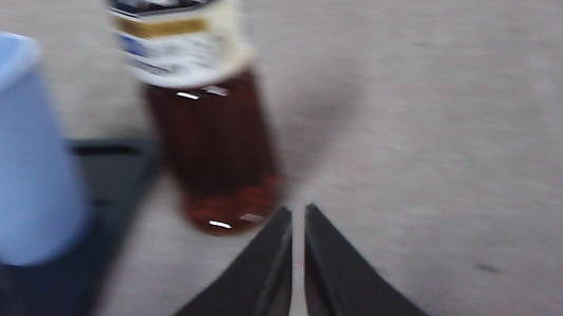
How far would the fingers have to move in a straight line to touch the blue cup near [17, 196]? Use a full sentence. The distance separating the blue cup near [17, 196] from the fingertips is 18.1 cm.
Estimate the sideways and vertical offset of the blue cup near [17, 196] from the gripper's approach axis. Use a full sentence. In the end effector's frame, pointing the fingers straight at the blue cup near [17, 196] calls for a shift of 13.9 cm to the left and 5.5 cm down.
